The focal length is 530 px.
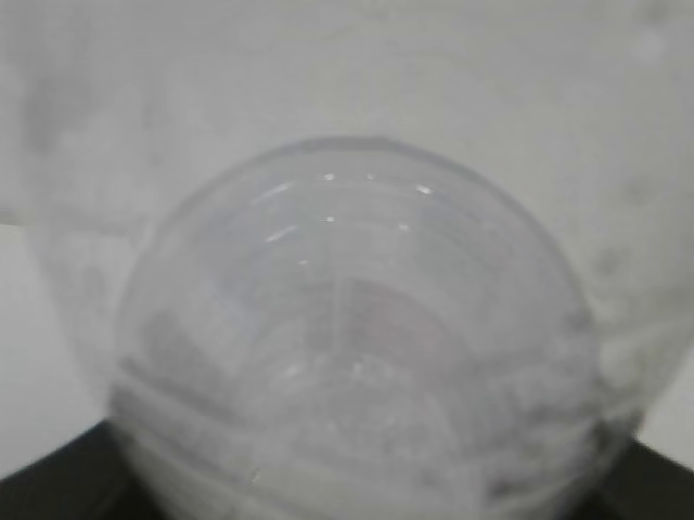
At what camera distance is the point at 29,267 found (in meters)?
0.38

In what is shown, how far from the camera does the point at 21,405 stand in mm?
294

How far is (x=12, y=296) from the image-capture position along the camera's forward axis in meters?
0.36

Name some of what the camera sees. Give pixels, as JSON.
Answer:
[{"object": "bottle", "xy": [347, 347]}]

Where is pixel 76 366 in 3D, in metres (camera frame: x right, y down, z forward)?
(-0.161, 0.075, 0.317)

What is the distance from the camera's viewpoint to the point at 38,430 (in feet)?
0.93

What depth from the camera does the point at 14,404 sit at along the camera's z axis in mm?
294

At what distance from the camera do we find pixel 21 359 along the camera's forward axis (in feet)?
1.05

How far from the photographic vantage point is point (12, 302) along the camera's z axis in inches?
13.94

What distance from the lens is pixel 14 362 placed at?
1.038ft
